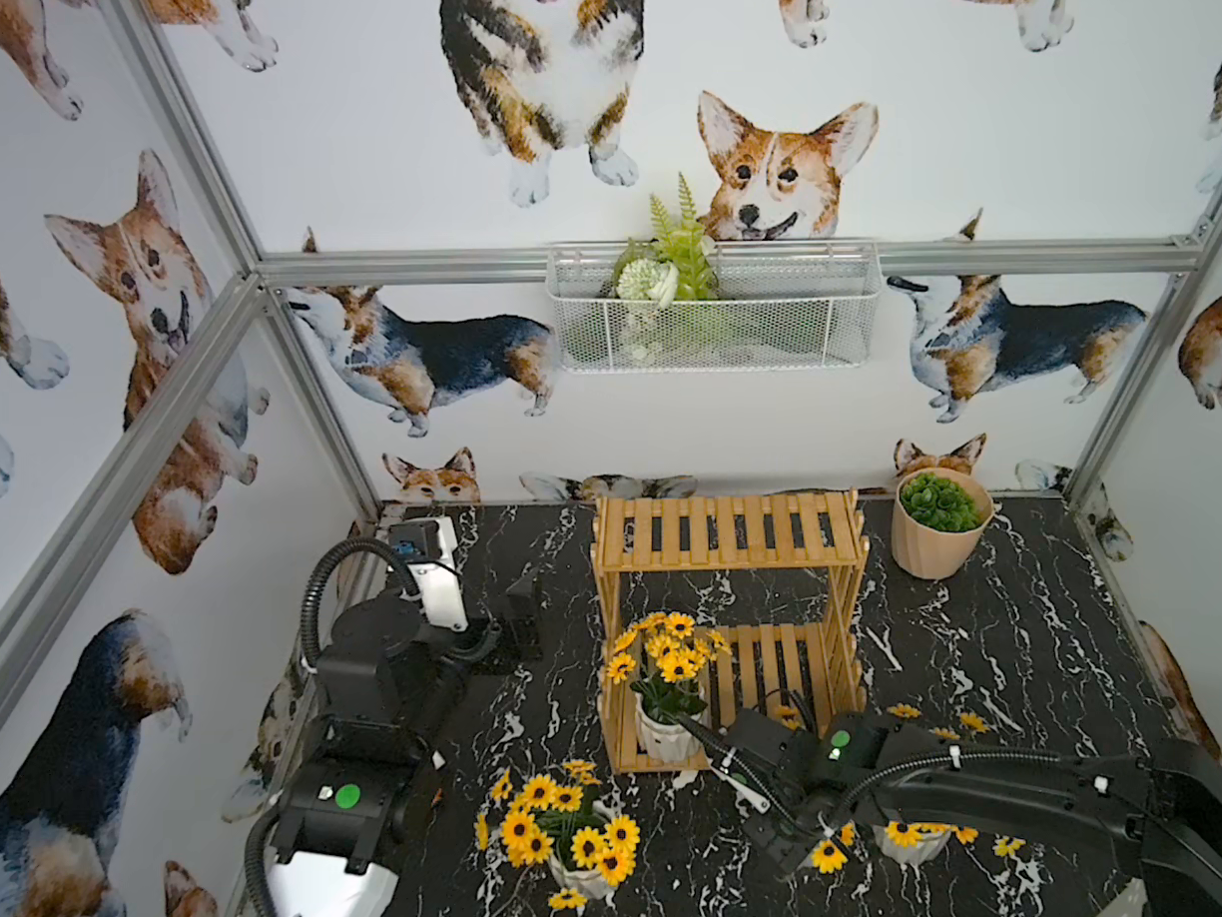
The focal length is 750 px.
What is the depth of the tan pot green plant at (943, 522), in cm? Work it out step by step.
Edge pixels: (943, 467), (943, 578)
Physical span ≈ 16.6 cm
Apparent span = 578 - 467 = 111 px
Distance = focal length · physical span / apparent span = 750 · 16.6 / 111 = 112.2 cm
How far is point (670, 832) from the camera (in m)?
0.895
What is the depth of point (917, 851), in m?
0.830
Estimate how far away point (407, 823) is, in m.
0.490
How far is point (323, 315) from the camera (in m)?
1.010
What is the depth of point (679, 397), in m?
1.129
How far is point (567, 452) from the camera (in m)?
1.220
